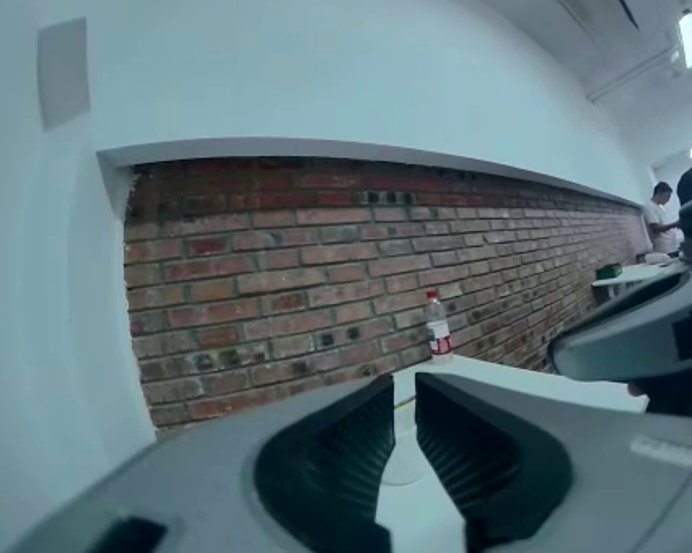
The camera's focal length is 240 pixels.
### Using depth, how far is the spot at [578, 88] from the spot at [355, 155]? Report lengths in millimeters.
2859 mm

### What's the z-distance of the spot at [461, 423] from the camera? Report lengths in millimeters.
78 mm

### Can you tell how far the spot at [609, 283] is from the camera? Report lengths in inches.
39.6 in

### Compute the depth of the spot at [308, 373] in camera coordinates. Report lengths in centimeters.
64.7 cm

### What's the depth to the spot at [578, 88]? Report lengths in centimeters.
139.4 cm

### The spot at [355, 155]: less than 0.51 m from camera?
No

